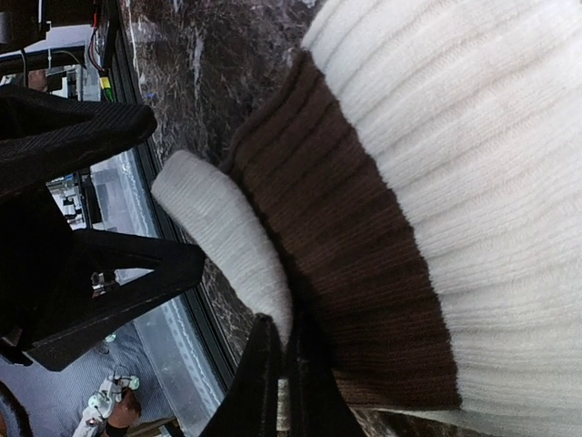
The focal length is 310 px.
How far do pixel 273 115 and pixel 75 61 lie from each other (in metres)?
0.670

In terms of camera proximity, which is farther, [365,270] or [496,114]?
[365,270]

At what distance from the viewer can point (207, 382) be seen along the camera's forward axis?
20.2 centimetres

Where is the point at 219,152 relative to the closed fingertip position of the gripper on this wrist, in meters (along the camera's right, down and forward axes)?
(-0.025, -0.055, 0.034)

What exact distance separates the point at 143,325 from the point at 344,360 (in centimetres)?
44.5

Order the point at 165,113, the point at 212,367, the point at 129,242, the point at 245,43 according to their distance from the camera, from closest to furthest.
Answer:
the point at 245,43, the point at 129,242, the point at 165,113, the point at 212,367

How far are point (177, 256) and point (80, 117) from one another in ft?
0.182

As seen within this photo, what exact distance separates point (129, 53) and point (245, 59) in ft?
0.574

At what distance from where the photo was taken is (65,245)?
0.118 m

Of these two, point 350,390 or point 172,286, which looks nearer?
point 350,390

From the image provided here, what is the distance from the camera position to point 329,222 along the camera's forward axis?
6.6 centimetres

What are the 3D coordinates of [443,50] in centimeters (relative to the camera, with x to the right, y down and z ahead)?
(2.4, -2.5, 3.8)

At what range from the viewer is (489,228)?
39mm

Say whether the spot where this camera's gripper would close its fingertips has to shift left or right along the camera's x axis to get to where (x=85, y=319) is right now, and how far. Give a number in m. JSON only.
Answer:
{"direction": "left", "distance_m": 0.066}

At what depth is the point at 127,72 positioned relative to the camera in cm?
21.4

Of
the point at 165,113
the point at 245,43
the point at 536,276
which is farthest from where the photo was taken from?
the point at 165,113

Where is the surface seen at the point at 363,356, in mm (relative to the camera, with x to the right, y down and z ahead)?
(19, 32, 66)

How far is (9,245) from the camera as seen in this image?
0.088 m

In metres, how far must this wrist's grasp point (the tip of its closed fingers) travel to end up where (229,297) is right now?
0.064

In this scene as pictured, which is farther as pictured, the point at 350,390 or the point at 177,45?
the point at 177,45

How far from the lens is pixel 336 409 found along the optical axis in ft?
0.145

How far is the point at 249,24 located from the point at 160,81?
0.302ft

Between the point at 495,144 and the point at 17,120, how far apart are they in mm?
126

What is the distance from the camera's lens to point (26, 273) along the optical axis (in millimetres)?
95

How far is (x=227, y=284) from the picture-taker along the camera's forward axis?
5.37 inches

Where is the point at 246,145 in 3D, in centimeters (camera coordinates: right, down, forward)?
(-1.0, -2.1, 8.7)

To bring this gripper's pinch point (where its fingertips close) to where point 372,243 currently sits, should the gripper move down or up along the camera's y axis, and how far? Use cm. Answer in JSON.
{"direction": "up", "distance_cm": 2.5}
